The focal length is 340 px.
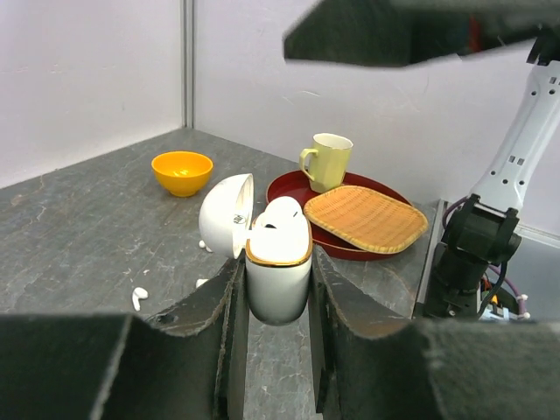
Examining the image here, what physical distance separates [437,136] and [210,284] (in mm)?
757

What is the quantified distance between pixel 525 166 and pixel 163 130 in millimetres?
846

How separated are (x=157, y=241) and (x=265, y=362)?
0.861 ft

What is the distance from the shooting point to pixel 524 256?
64.2cm

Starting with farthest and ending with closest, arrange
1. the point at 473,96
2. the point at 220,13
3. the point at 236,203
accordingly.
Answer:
the point at 220,13, the point at 473,96, the point at 236,203

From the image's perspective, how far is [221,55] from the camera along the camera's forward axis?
88.9 cm

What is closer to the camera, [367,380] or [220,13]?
[367,380]

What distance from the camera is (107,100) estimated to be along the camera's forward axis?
0.764 m

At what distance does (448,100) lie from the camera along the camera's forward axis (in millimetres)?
703

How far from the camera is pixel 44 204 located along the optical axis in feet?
1.891

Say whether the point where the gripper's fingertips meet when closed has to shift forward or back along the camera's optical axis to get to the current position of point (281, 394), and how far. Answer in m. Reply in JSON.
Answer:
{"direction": "forward", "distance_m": 0.206}

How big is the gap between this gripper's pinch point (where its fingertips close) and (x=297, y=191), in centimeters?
59.0

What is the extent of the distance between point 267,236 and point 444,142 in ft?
2.415

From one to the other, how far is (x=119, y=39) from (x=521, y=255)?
936 millimetres

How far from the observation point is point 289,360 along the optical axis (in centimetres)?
39.1

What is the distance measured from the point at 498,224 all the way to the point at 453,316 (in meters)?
0.138

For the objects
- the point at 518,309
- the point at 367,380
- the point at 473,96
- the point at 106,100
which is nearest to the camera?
the point at 367,380

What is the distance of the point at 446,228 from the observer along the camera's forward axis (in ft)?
1.601

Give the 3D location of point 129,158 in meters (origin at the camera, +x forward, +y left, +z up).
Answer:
(0.762, 0.349, 0.118)

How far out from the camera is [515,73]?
25.04 inches

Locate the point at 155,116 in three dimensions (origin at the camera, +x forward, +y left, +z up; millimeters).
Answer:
(911, 347, 253)

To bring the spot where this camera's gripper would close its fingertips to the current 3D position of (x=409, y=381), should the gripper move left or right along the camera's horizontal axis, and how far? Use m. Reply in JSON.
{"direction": "right", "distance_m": 0.016}

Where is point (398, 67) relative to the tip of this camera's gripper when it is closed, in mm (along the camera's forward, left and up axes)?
(45, -66, 101)

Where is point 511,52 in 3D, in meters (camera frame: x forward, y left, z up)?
(0.625, -0.418, 0.294)

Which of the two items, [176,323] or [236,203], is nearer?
[176,323]

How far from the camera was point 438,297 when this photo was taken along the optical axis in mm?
501

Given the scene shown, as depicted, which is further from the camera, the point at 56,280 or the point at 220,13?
the point at 220,13
